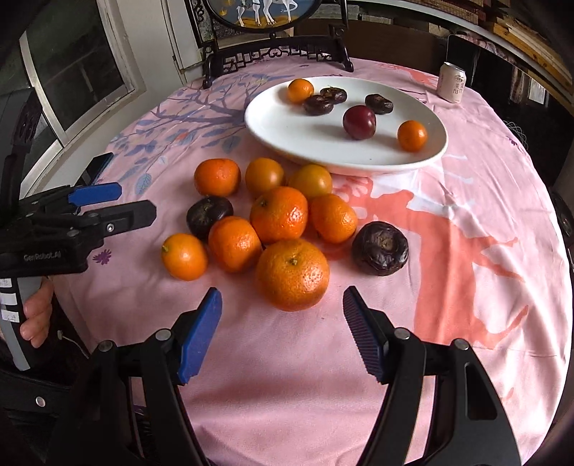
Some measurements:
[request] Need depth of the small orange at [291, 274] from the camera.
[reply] That's 12 centimeters.
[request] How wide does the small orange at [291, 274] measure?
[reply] 4 centimeters
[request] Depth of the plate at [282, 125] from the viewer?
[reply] About 26 centimeters.
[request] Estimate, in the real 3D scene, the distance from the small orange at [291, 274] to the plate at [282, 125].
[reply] Close to 22 centimeters.
